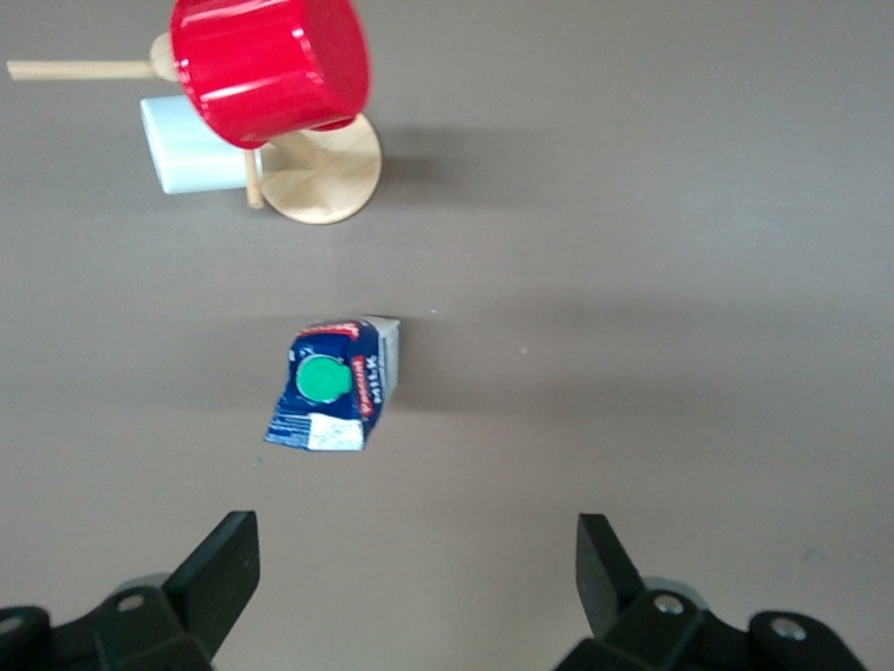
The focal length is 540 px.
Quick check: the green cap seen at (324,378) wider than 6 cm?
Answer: no
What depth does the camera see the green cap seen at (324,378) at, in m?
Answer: Maybe 0.373 m.
